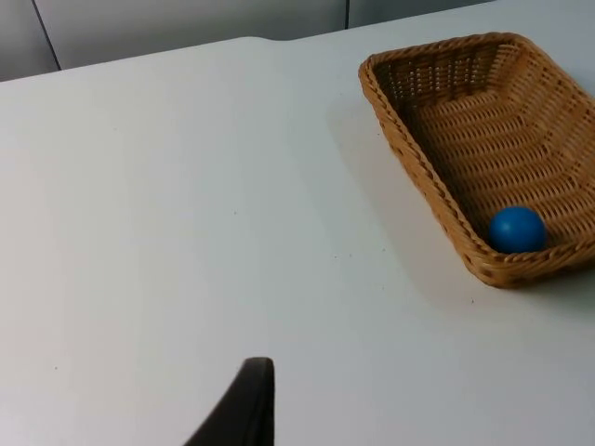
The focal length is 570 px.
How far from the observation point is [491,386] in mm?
415

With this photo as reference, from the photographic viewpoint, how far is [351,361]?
1.414 feet

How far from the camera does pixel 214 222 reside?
531mm

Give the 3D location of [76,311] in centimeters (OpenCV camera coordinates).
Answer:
(-18.2, 6.4, 46.7)

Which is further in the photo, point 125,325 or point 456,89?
point 456,89

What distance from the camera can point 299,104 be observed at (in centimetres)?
65.3

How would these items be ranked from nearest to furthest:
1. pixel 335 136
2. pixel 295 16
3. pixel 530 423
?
pixel 530 423 → pixel 335 136 → pixel 295 16

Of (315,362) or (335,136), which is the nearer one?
(315,362)

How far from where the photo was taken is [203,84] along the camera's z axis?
68.6cm

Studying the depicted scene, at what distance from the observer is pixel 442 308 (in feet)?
1.510

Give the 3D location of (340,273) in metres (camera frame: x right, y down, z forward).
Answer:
(0.034, 0.035, 0.486)

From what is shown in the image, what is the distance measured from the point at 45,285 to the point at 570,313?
1.410ft

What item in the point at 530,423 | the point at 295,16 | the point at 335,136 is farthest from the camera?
the point at 295,16

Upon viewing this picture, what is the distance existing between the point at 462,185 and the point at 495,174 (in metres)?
0.038

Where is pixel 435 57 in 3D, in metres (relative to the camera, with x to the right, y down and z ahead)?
(0.142, -0.187, 0.608)

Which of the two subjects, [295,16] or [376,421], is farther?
[295,16]

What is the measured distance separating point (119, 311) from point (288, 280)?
0.460ft

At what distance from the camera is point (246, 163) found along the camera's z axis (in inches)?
23.07

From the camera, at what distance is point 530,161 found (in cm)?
56.8

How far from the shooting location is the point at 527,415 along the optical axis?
39.9 centimetres

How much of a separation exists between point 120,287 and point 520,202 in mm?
367

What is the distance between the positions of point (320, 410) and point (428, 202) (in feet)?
0.681

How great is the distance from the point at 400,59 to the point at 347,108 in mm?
80
